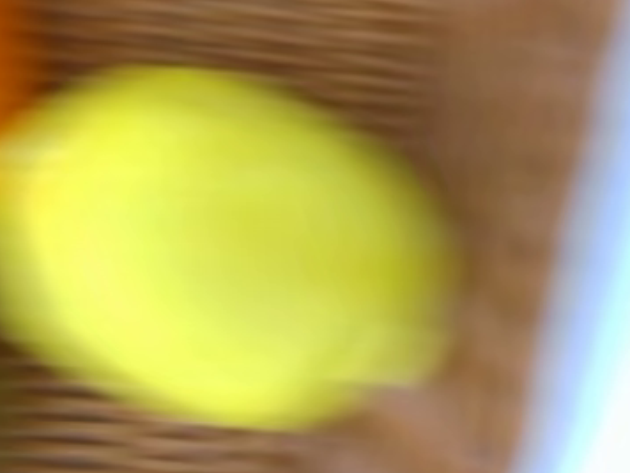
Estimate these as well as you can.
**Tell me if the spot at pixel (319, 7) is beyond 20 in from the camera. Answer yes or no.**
No

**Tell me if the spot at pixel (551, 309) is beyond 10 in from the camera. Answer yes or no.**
No

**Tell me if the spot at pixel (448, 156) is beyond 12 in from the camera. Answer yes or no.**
No

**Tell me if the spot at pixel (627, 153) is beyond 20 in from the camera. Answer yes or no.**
No

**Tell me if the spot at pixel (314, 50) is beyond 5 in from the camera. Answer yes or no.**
Yes

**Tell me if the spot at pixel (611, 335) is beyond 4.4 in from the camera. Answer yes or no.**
Yes

